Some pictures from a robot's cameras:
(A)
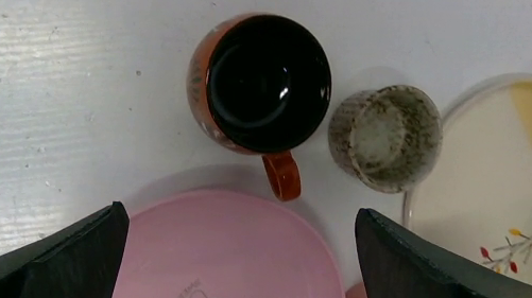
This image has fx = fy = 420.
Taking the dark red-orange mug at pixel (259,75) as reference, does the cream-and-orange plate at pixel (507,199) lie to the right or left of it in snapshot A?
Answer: right
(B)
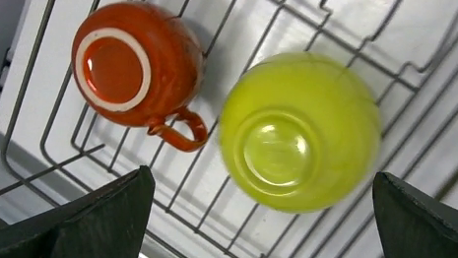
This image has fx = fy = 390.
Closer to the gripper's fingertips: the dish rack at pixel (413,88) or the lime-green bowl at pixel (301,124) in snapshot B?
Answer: the lime-green bowl
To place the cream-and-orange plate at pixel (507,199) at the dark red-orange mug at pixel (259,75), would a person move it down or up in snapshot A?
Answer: up
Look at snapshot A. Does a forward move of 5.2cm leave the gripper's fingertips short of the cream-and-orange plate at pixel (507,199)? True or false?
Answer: true
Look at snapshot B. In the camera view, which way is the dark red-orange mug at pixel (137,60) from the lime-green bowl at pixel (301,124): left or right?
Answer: left
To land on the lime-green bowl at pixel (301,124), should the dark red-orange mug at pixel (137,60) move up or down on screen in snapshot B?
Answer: down
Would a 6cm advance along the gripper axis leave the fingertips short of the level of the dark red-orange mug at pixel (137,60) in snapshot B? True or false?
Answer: true
